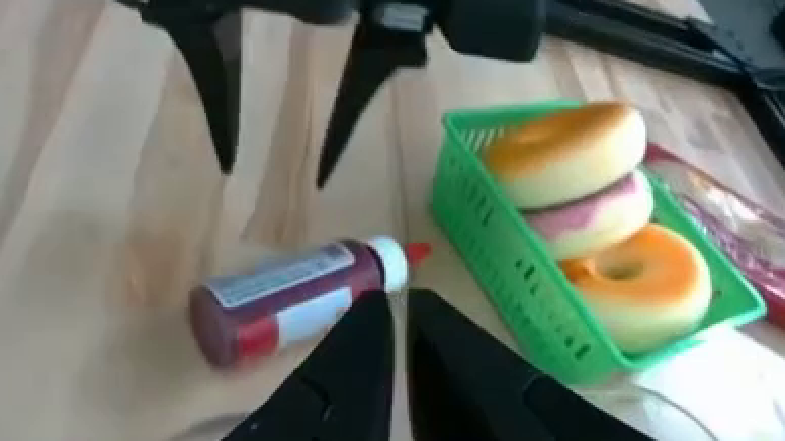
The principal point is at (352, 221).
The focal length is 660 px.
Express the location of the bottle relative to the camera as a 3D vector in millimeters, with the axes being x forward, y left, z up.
(258, 31, -37)
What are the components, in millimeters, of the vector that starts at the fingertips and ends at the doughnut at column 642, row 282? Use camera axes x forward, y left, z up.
(200, -128, -14)
